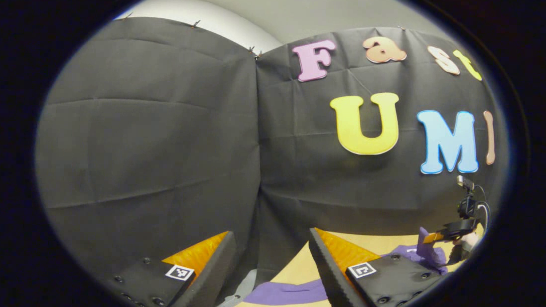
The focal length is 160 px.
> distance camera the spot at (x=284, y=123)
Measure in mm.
1028 mm
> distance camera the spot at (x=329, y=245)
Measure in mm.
104 mm
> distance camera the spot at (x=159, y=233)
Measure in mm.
457 mm
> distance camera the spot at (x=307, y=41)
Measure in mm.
912 mm
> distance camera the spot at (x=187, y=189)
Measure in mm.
636 mm
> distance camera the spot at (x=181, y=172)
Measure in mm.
624 mm
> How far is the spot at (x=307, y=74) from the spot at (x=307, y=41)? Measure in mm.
377 mm
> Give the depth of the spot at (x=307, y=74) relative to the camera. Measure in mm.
932 mm
